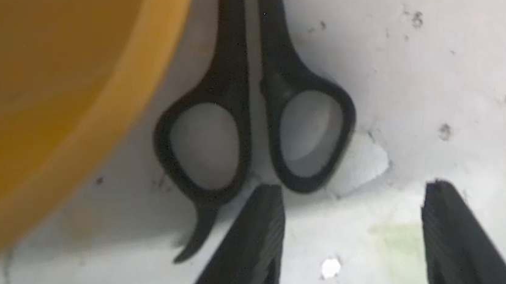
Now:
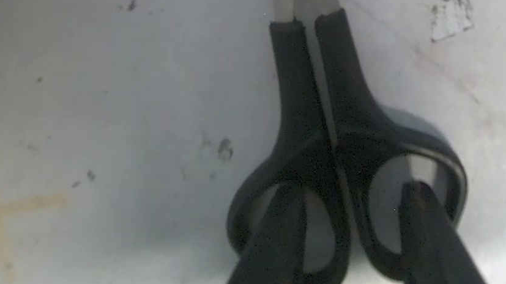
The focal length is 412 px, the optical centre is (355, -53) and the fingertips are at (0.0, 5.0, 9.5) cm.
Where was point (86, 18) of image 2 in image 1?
out of view
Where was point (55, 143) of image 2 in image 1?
out of view
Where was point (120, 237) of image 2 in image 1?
[336, 74]
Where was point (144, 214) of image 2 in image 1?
[355, 60]
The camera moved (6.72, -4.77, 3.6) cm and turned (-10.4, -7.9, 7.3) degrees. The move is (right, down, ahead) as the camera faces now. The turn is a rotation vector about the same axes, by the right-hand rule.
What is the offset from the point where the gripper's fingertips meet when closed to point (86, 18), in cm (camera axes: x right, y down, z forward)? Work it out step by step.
In image 1: out of view, so can't triangulate
Depth by eye ~ 8.8 cm
Right of the camera = (x - centre x) * depth / focal length = (86 - 355) * 8.8 / 412 = -5.7 cm
Down from the camera = (y - centre y) * depth / focal length = (18 - (-53)) * 8.8 / 412 = 1.5 cm
From the fingertips = (right, down, depth) - fingertips = (-5.7, 1.5, 8.8) - (0.0, 5.0, 9.5) = (-5.7, -3.5, -0.7) cm
Between the fingers? no
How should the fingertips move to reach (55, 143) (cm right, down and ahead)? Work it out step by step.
In image 1: out of view, so can't triangulate
Depth by eye ~ 8.9 cm
Right of the camera ~ -6.5 cm
Down from the camera ~ 4.0 cm
From the fingertips = (right, down, depth) - fingertips = (-6.5, 4.0, 8.9) - (0.0, 5.0, 9.5) = (-6.5, -1.0, -0.6) cm
Between the fingers? no
